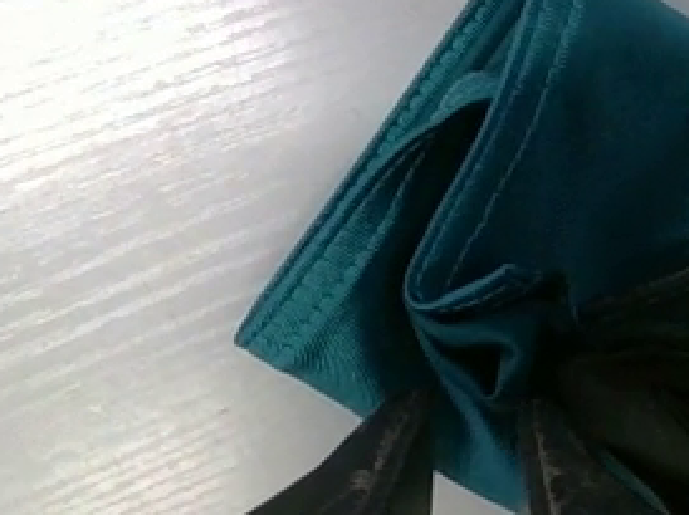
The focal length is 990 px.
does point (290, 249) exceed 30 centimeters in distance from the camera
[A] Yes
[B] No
B
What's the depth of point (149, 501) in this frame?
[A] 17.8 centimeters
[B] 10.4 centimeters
A
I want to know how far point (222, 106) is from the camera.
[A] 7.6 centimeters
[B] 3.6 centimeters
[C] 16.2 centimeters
C
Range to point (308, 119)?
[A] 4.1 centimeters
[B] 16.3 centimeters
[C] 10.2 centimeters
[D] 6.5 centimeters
B
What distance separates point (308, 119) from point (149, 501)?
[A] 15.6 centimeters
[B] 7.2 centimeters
B
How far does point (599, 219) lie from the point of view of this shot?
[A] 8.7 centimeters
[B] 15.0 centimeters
B
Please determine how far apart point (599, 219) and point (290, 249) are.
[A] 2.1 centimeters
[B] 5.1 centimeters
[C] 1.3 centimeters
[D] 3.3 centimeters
B
